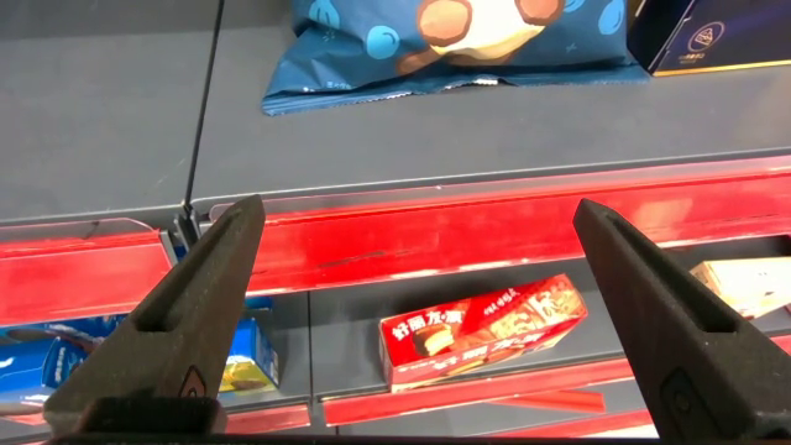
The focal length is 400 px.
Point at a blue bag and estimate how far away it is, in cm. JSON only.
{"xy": [446, 36], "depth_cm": 17.8}
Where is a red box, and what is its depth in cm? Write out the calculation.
Position in the image: (481, 333)
Edge pixels: (385, 357), (585, 306)
Span in pixels = sqrt((585 - 385)^2 + (357 - 306)^2) = 206 px
Actual span: about 24.2 cm
Distance = focal length * actual span / span in pixels = 400 * 24.2 / 206 = 47.0 cm
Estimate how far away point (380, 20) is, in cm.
17.3
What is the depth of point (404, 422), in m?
0.578
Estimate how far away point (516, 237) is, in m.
0.196
